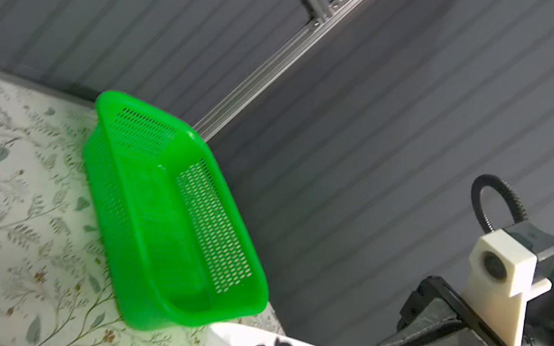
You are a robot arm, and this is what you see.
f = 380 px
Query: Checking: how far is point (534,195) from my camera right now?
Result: about 70.2 cm
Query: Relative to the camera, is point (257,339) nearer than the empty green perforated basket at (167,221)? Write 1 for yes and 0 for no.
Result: 1
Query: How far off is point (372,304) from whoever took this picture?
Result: about 80.3 cm
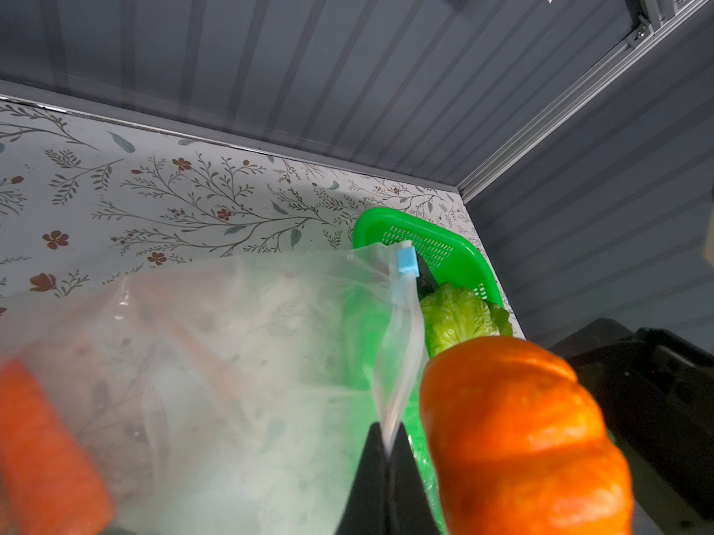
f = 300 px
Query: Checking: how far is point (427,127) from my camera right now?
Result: about 57.3 cm
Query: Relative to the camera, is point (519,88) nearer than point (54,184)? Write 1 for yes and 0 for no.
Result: 0
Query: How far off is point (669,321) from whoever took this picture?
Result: about 48.0 cm
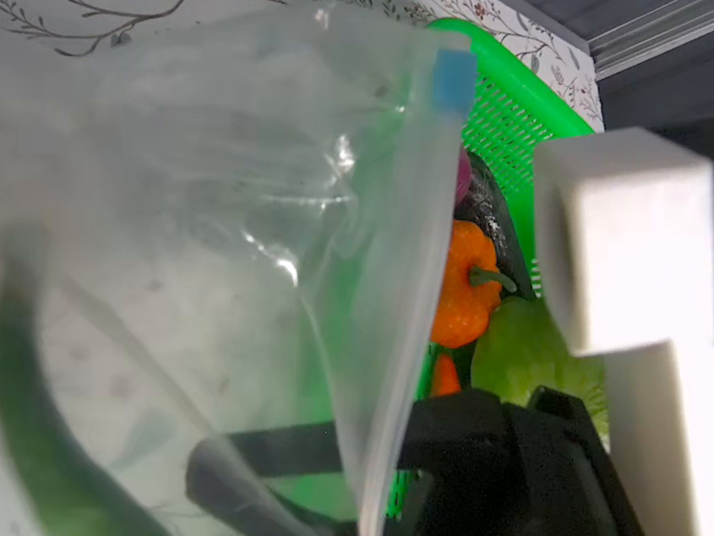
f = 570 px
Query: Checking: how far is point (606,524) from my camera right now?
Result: about 12.1 cm
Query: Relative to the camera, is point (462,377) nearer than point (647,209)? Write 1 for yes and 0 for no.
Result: 0
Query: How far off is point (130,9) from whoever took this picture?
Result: about 30.4 cm
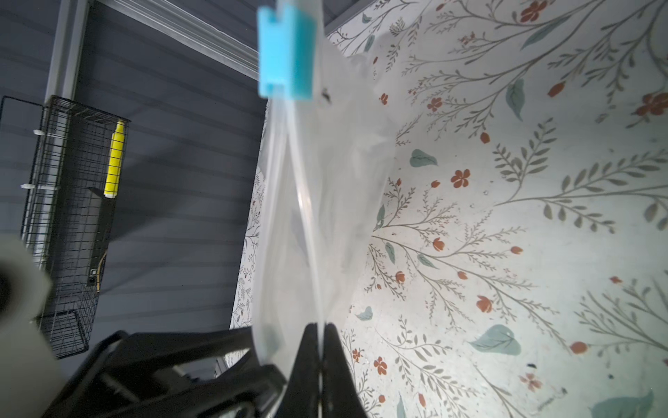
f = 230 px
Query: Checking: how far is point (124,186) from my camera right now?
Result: about 50.1 cm
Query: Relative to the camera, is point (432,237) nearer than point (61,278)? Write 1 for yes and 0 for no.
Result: 1
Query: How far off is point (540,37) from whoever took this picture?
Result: about 18.2 cm
